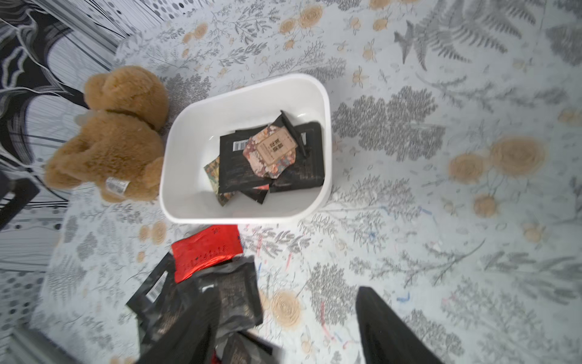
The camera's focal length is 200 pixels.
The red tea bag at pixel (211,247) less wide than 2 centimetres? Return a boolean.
False
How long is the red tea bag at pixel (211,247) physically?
Roughly 10.0 centimetres.
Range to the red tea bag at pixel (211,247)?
Roughly 28.5 centimetres.
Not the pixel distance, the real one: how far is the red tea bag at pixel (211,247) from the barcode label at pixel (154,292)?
Roughly 10.0 centimetres.
